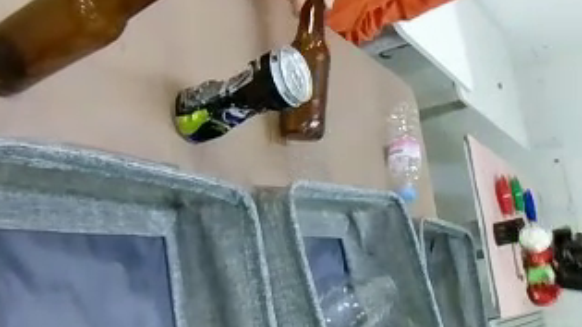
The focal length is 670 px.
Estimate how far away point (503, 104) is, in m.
2.705
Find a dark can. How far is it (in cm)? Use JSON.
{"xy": [276, 80], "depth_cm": 56.7}
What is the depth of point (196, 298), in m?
0.573
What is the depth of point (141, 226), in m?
0.546
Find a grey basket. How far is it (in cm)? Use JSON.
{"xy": [13, 185], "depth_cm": 42.8}
